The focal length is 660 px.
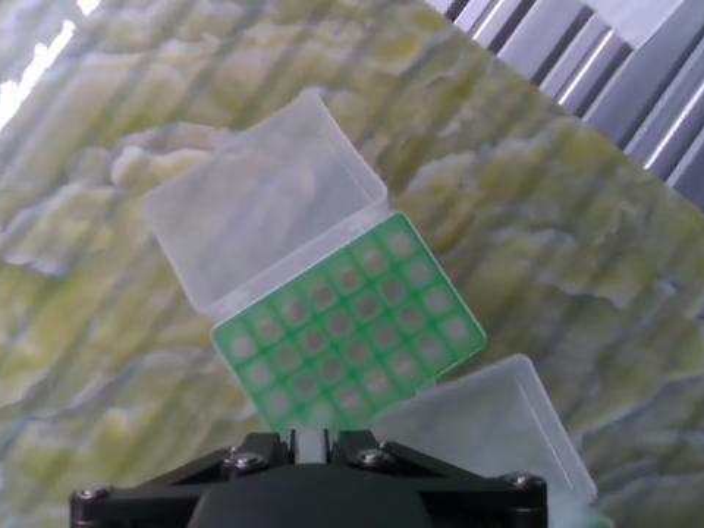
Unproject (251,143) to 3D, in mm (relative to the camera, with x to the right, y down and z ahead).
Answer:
(-73, -88, 477)

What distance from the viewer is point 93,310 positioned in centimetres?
47.2

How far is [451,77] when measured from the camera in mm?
489

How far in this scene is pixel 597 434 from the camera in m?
0.498

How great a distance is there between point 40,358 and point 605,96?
1.492 ft

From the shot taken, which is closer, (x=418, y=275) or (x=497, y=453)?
(x=418, y=275)

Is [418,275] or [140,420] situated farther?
[140,420]

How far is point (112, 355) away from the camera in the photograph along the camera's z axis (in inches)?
18.61

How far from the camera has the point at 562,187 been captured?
49.6 cm

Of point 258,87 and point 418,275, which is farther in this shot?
point 258,87

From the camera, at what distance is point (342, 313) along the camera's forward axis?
1.149 feet

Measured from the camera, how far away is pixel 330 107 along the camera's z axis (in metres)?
0.483

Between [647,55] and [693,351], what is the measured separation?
0.222m

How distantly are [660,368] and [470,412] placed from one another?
0.475ft

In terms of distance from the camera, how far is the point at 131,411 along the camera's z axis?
1.555 ft

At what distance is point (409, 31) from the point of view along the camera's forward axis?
1.597 feet

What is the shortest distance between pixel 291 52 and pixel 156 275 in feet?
0.622

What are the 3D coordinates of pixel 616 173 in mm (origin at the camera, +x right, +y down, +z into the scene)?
(195, -66, 499)

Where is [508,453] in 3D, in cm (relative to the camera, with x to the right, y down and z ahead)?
(11.3, 13.8, 48.9)

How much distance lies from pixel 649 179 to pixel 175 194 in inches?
13.69

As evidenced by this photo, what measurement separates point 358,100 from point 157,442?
0.288 m
